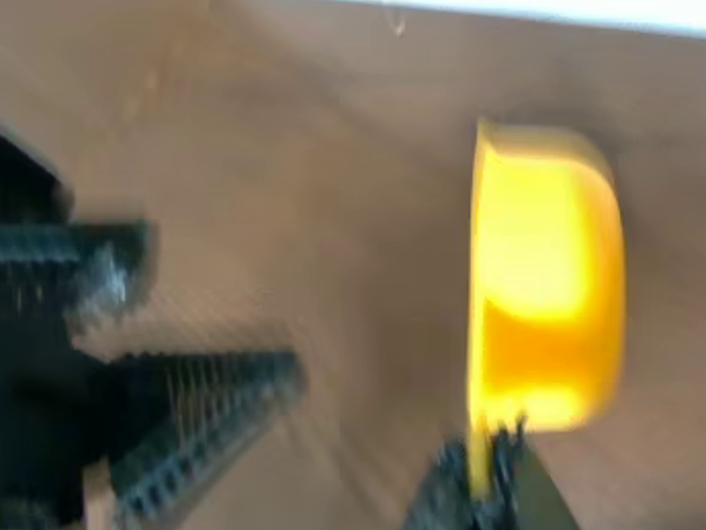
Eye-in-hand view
Operator: I want to know how far the surface at (449, 150) is from the camera. I need it in millimetres. Roughly is fine. Use a full sentence.
Robot: The picture puts the surface at (449, 150) at a depth of 470 mm.
Operator: I want to know how far the surface at (138, 363) is from the camera. I need it in millimetres. Roughly is fine. Use a full sentence.
Robot: The picture puts the surface at (138, 363) at a depth of 260 mm.
Operator: I want to know how far the surface at (359, 465) is from the camera. I need it in millimetres. Roughly is fine. Use a full sentence.
Robot: The picture puts the surface at (359, 465) at a depth of 414 mm.
